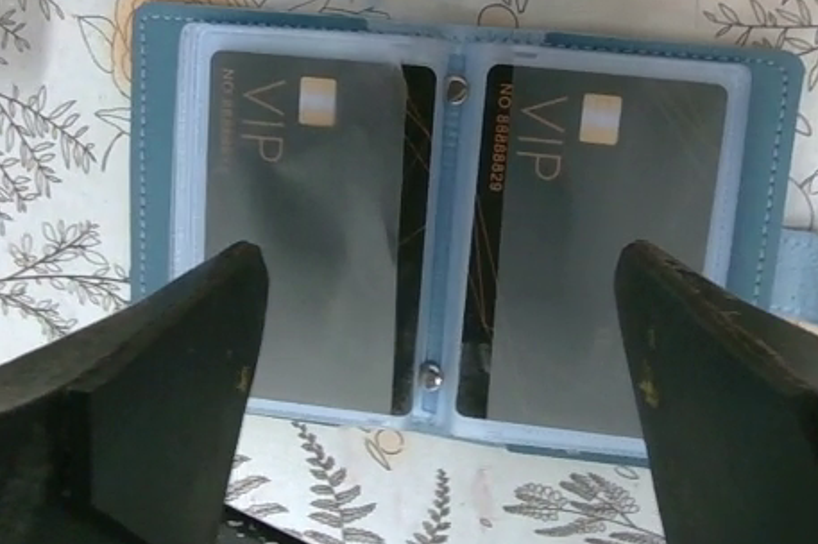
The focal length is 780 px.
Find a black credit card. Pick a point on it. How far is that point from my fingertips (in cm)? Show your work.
Where the fingertips would meet: pixel (439, 260), depth ≈ 14.9 cm
Black credit card: pixel (602, 142), depth ≈ 17.6 cm
Ahead = object depth − fingertip depth = 17.6 − 14.9 = 2.7 cm
Right of the fingertips ≈ 3.7 cm
Down from the fingertips ≈ -2.3 cm
Straight-line distance = √(ahead² + right² + down²) = √(2.7² + 3.7² + (-2.3)²) = 5.1 cm
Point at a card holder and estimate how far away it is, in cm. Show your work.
Location: (439, 163)
Edges: (531, 450), (563, 34)
Span in pixels = √((563 − 531)² + (450 − 34)²) = 417 px
Real span ≈ 10.1 cm
Depth = focal length × real span / span in pixels = 780 × 10.1 / 417 = 18.9 cm
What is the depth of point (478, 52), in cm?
17.6
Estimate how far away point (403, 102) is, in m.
0.179
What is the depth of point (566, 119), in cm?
17.6
